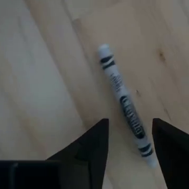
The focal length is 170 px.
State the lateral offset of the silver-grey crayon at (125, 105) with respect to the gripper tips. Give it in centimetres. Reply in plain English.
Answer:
Laterally, the silver-grey crayon at (125, 105) lies away from the gripper tips by 0.5 cm left.
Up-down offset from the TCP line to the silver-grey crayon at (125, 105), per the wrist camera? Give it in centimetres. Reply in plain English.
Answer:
On the wrist cam picture, the silver-grey crayon at (125, 105) is away from where the fingers aim, vertically, by 0.8 cm up.
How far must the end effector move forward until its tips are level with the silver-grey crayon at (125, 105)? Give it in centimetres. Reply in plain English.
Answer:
To be level with the silver-grey crayon at (125, 105), the gripper must still advance 1.1 cm.
